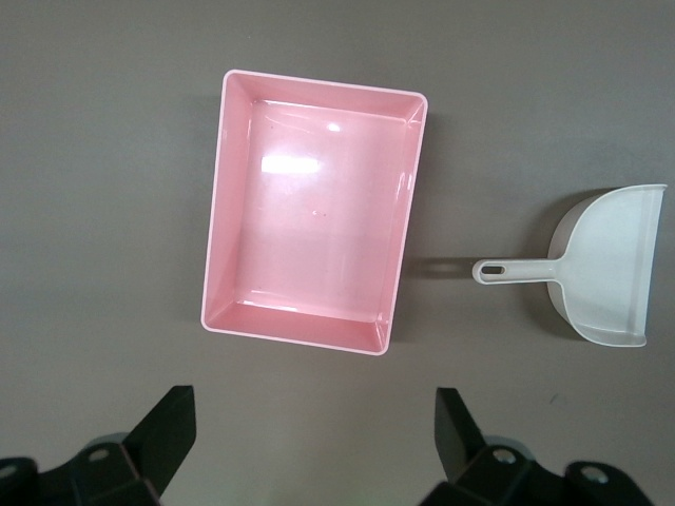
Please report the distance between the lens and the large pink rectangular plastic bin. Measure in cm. 58.8
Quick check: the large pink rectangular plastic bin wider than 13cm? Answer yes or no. yes
